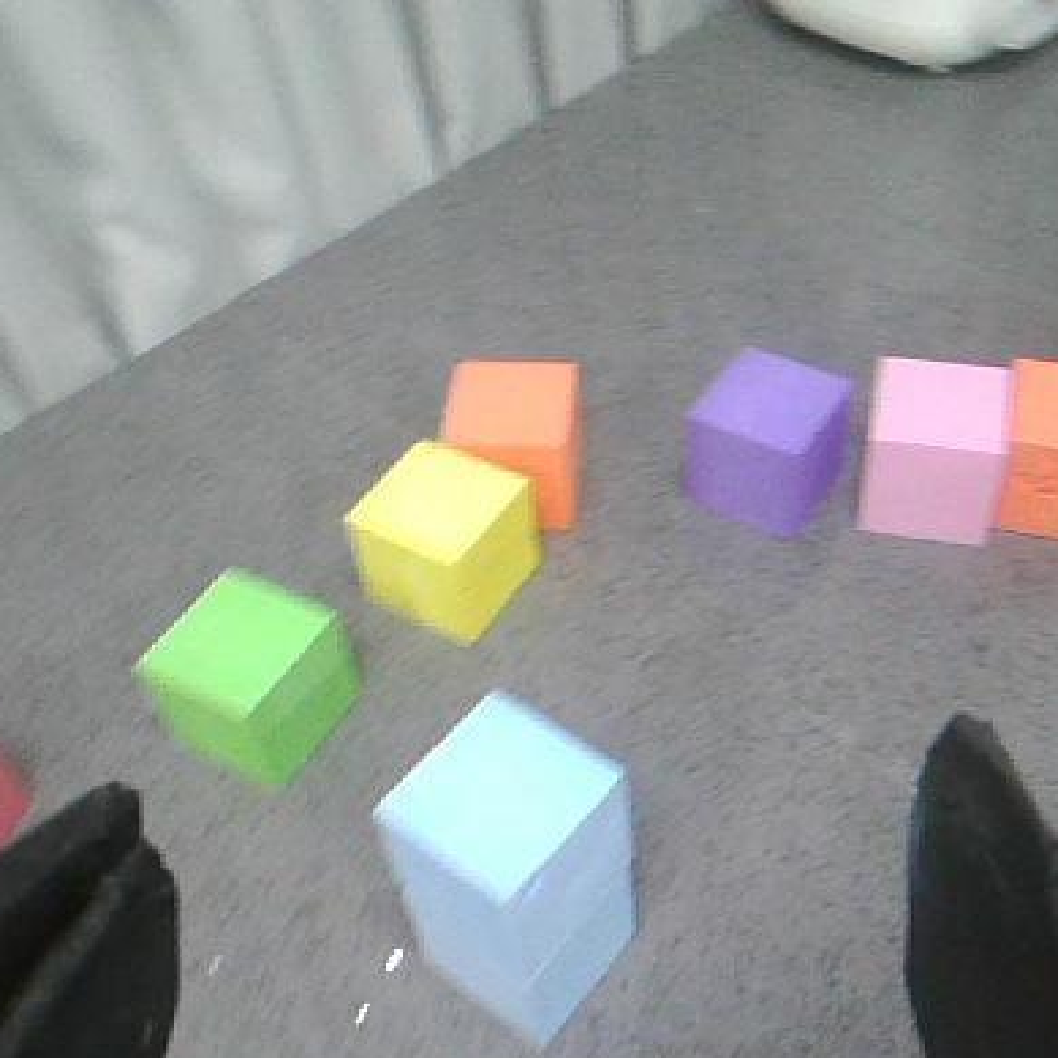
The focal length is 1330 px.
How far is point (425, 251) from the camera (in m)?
0.843
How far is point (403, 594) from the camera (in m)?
0.633
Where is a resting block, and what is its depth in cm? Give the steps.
Pixel: (768, 433)
Edges: (740, 517), (792, 360)
Size in the image = sqrt((792 - 740)^2 + (517 - 360)^2) = 165 px
Actual size ≈ 8.1 cm
Depth = focal length * actual size / size in the image = 1330 * 8.1 / 165 = 65.3 cm
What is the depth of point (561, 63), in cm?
92.4
